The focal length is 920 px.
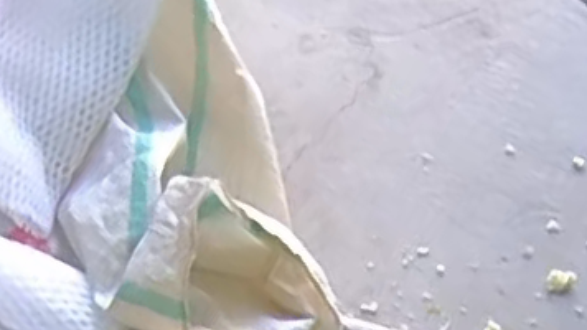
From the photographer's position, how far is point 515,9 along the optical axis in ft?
4.12

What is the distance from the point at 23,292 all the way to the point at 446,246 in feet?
1.48

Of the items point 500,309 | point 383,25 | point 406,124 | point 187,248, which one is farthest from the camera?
point 383,25

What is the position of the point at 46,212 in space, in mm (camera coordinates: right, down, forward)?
(-251, 48, 942)

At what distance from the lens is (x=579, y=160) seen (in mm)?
1100

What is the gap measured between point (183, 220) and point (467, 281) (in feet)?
1.15

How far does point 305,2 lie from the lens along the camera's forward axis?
124.8 centimetres

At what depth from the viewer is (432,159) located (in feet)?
3.56

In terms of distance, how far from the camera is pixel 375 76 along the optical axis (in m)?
1.15

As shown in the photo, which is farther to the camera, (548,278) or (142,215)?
(548,278)

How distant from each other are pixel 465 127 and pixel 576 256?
20.2cm

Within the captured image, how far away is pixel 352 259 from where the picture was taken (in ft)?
3.27

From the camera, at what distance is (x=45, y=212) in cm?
93.9

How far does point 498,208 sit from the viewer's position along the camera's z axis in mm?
1051

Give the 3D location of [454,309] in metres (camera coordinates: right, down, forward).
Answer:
(0.169, 0.151, 0.972)

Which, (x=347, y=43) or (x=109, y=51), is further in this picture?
(x=347, y=43)

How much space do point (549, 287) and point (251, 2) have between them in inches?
21.35

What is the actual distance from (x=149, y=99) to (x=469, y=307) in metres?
0.41

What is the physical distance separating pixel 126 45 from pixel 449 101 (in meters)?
0.40

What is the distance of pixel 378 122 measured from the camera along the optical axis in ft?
3.65

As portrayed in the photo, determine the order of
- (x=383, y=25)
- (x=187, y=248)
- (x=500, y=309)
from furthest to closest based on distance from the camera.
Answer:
(x=383, y=25) > (x=500, y=309) > (x=187, y=248)

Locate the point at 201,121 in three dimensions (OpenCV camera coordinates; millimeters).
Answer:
(-100, -48, 1002)
